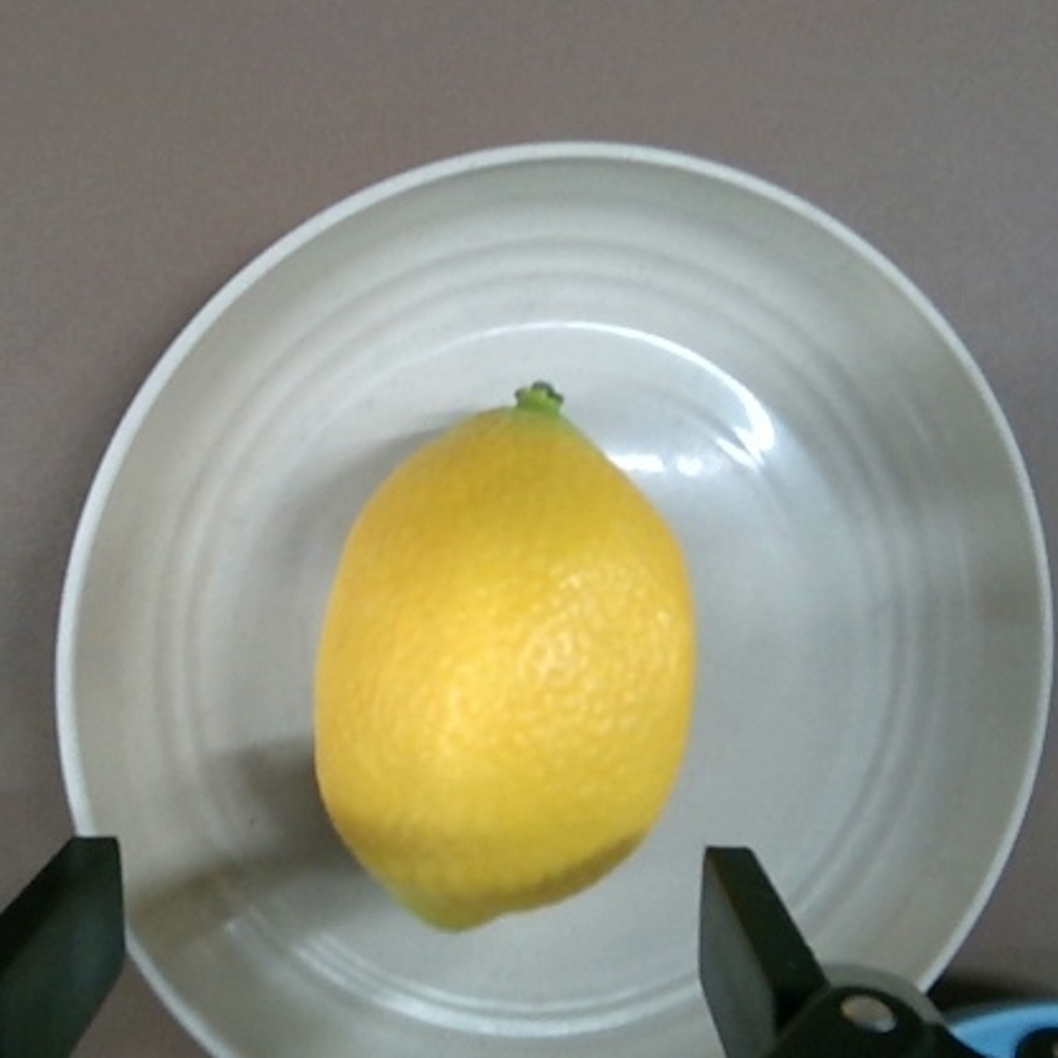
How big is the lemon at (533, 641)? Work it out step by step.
True size ~ 7.2 cm
Edges: (333, 823), (666, 522)
Apparent size = sqrt((666 - 333)**2 + (823 - 522)**2) = 449 px
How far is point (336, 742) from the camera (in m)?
0.151
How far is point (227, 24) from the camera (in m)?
0.192
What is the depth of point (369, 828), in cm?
14.9
